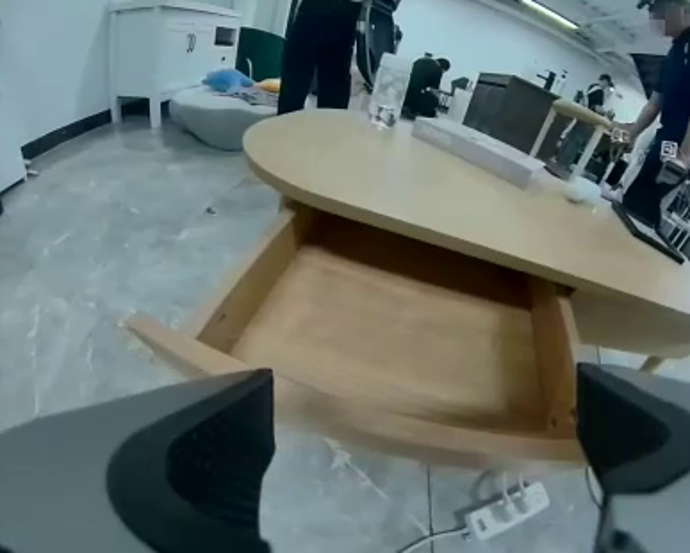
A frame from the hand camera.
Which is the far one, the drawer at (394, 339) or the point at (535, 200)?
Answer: Seen from the camera, of the drawer at (394, 339) and the point at (535, 200) the further one is the point at (535, 200).
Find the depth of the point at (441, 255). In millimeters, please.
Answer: From the lens, the point at (441, 255) is about 368 millimeters away.
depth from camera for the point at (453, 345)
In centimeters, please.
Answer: From the viewpoint of this photo, the point at (453, 345) is 27.7 centimeters away.
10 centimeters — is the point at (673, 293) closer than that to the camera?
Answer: no
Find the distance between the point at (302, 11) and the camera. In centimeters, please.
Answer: The point at (302, 11) is at a depth of 100.0 centimeters.
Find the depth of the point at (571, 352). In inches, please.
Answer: The depth of the point at (571, 352) is 7.9 inches.
